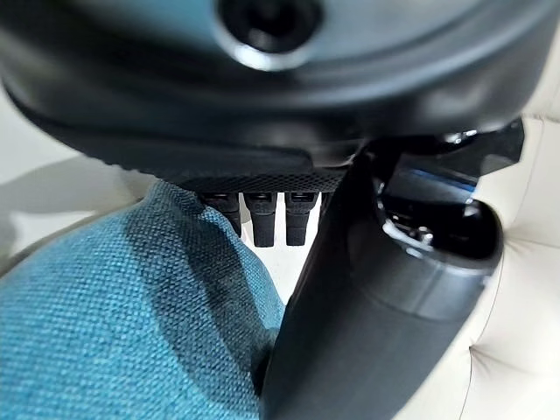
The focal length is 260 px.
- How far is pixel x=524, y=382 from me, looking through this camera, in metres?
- Roughly 0.506 m from the viewpoint.
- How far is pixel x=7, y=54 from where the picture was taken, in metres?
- Estimated at 0.047 m.
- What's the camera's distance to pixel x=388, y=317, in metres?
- Depth: 0.060 m.
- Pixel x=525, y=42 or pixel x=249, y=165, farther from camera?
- The more distant is pixel x=249, y=165.
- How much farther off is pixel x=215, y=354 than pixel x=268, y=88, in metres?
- Pixel x=215, y=354 is 0.024 m farther back.
